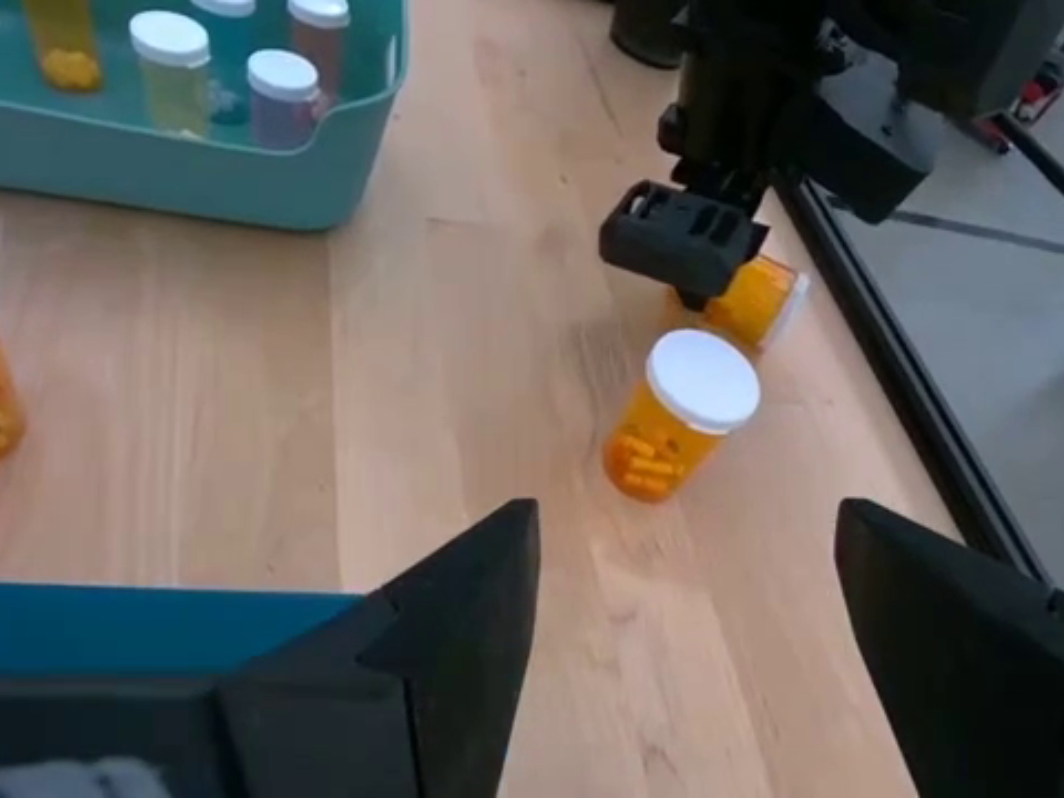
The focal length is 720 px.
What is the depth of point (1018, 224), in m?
2.86
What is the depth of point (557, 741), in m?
0.23
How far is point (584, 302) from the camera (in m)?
0.37
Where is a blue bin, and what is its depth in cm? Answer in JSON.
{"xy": [9, 134], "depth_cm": 25.4}
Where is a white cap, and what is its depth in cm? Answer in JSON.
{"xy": [706, 384], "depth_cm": 26.7}
